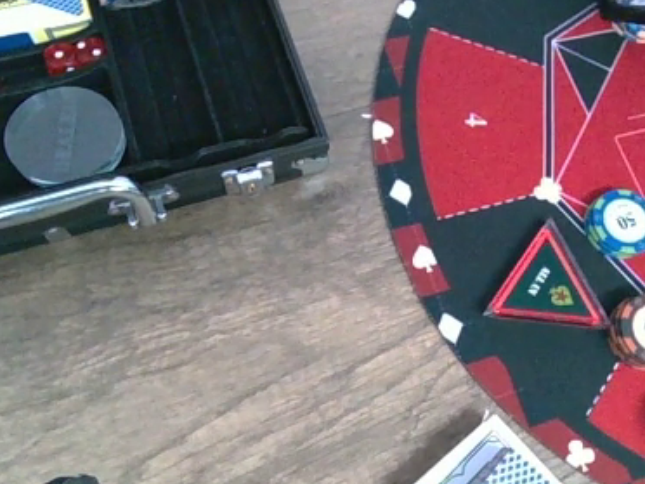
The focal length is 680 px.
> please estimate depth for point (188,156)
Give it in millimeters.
~364 millimeters
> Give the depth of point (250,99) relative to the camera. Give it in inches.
~16.0 inches
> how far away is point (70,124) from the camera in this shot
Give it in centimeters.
~39.3 centimeters
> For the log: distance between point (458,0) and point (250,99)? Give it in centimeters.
~15.7 centimeters
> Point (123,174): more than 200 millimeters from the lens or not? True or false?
true
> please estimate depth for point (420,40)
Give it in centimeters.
~43.4 centimeters
